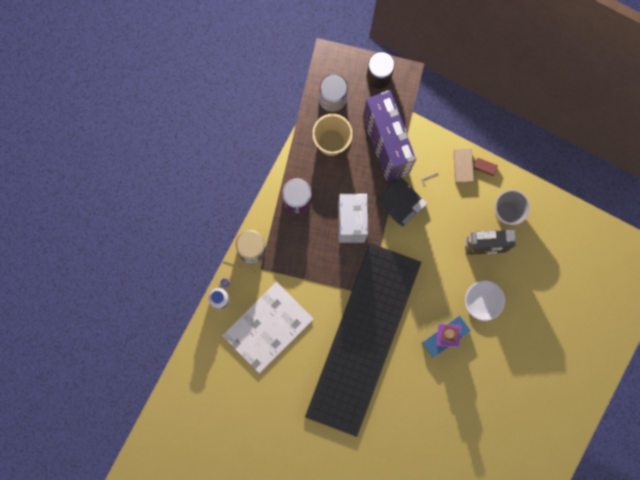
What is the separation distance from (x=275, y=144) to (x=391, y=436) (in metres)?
1.26

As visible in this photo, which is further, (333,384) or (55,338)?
(55,338)

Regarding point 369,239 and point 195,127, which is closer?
point 369,239

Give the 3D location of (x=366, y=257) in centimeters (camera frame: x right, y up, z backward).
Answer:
(10.8, -4.1, -350.2)

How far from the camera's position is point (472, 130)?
14.644 ft

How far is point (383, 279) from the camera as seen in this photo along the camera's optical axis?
11.462ft

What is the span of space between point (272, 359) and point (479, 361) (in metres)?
0.48

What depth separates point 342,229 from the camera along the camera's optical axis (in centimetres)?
335.5

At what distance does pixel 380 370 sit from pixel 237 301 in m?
0.37

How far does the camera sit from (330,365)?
3.47 m

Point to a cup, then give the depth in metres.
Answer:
(512, 207), 3.532 metres

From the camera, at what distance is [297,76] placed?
4474 millimetres

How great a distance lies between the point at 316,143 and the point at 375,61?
0.23 metres

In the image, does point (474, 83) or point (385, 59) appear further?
point (474, 83)

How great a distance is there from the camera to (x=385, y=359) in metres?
3.48

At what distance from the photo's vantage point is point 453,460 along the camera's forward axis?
3.47 meters

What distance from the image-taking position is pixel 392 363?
3493 mm

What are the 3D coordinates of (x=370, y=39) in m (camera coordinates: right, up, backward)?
(0.151, 0.600, -4.489)

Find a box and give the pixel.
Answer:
[401, 202]
